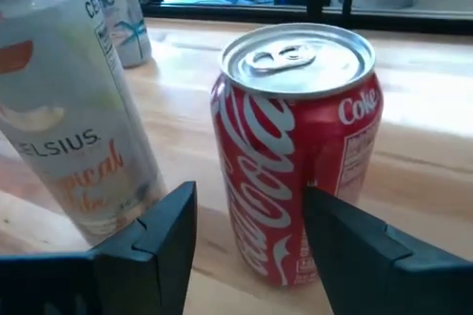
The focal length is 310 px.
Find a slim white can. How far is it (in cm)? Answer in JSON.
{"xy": [51, 115], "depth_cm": 11.5}
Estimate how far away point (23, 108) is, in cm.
11.1
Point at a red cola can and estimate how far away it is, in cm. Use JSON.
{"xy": [300, 144], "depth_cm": 9.7}
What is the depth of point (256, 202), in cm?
12.0
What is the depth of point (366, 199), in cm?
20.6
